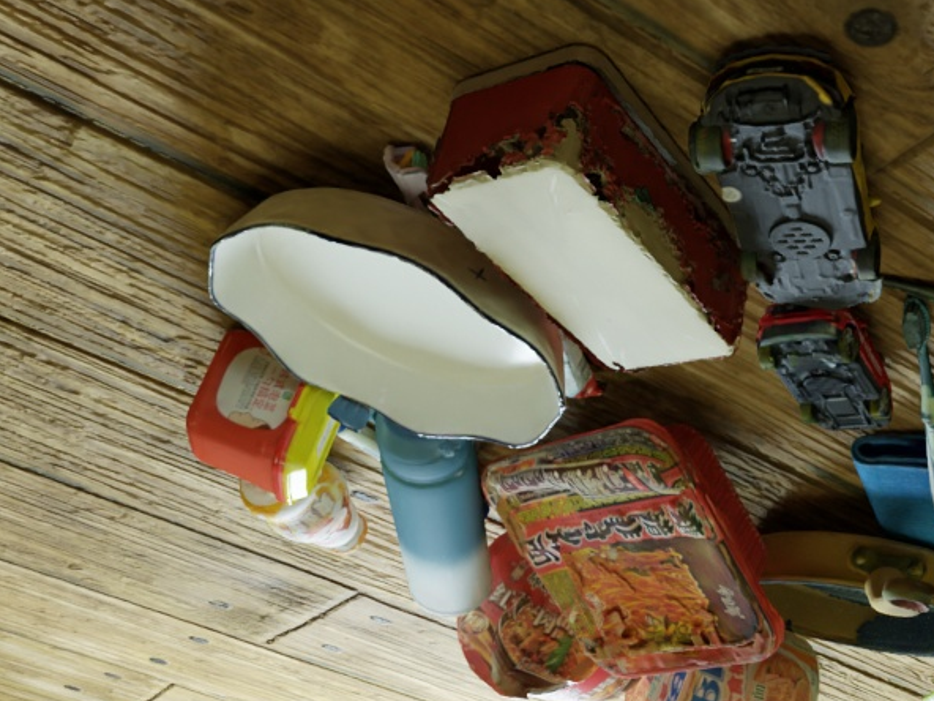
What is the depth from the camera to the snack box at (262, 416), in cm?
89.9
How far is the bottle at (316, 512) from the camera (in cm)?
105.2
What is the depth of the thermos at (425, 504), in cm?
98.8
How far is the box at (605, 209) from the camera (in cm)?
68.6
